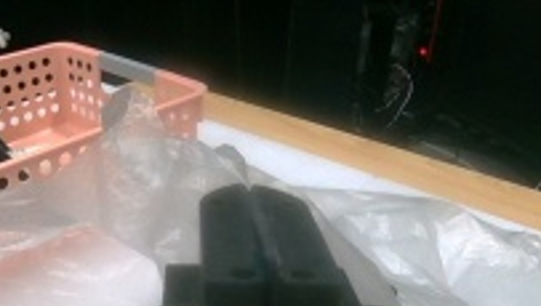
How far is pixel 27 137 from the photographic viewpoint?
0.551 m

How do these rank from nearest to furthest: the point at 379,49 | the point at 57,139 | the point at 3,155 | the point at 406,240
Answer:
the point at 406,240, the point at 3,155, the point at 57,139, the point at 379,49

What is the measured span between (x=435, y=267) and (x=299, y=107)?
4.101 ft

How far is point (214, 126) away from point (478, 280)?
0.330 m

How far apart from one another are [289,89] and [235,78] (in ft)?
0.602

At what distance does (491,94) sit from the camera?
1.958 m

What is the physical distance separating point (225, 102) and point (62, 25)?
969 millimetres

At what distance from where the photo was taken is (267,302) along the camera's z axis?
8.2cm

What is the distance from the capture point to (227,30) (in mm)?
1586

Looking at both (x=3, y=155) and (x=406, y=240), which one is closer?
(x=406, y=240)

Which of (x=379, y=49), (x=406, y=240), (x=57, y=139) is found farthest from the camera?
(x=379, y=49)

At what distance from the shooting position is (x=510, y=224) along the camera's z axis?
45.1 centimetres

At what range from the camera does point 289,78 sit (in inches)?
59.66

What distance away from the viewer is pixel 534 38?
1804 millimetres

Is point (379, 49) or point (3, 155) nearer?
point (3, 155)

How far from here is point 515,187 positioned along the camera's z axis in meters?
0.521

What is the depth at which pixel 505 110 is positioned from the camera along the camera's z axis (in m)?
1.920

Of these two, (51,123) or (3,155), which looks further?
(51,123)

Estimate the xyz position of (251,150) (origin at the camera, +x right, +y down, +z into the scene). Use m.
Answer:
(-0.019, -0.002, 0.551)

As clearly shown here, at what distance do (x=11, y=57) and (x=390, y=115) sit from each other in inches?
65.08

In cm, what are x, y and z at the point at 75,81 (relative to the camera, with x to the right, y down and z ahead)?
(-19.0, -7.0, 55.7)

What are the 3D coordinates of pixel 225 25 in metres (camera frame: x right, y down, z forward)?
(-0.126, -0.336, 1.581)

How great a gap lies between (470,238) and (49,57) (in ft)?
1.352
